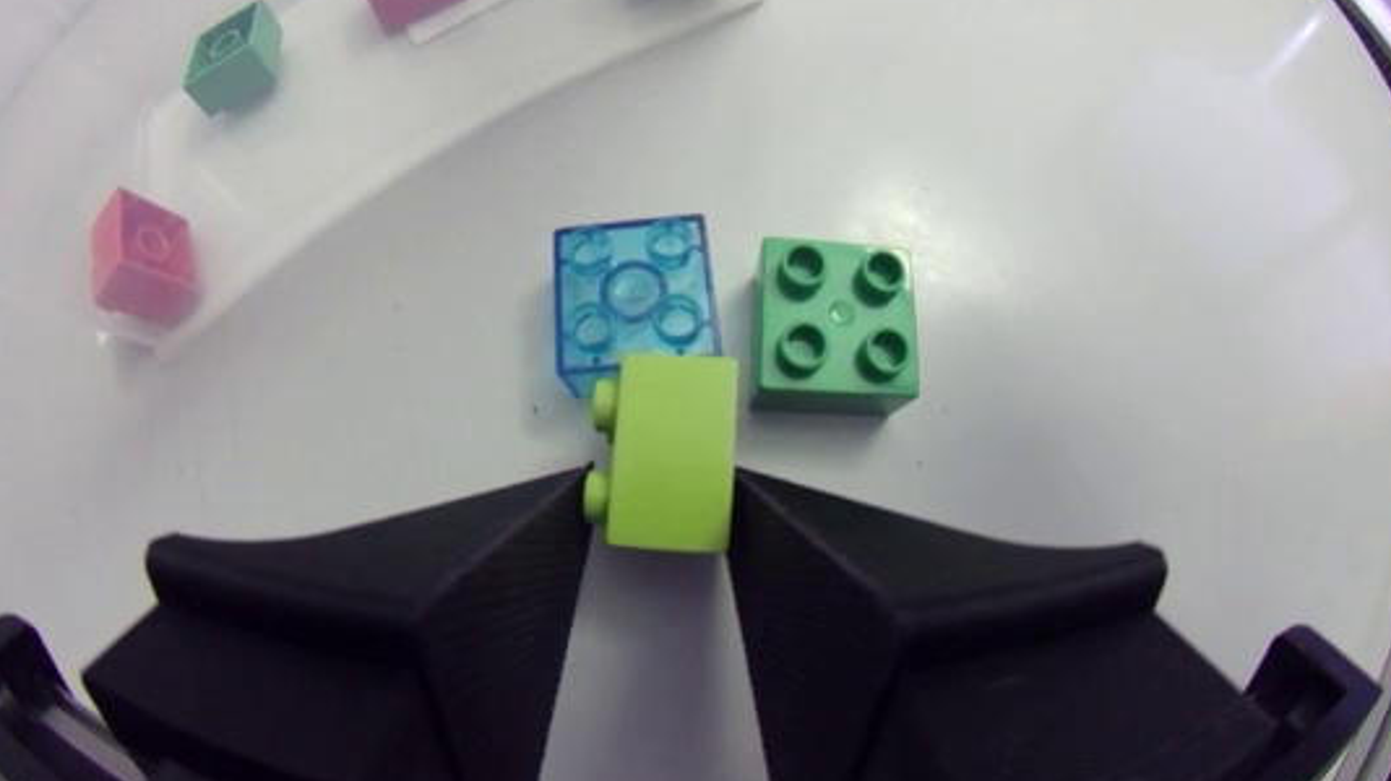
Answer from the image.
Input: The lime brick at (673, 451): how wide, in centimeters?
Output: 2.1cm.
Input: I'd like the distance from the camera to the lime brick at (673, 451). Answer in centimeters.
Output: 9.9cm.
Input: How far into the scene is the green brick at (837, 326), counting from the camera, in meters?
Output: 0.109m.
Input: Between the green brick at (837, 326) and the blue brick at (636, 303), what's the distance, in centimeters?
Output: 3.9cm.
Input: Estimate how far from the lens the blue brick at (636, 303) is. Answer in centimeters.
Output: 11.4cm.
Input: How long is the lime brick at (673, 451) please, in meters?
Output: 0.034m.
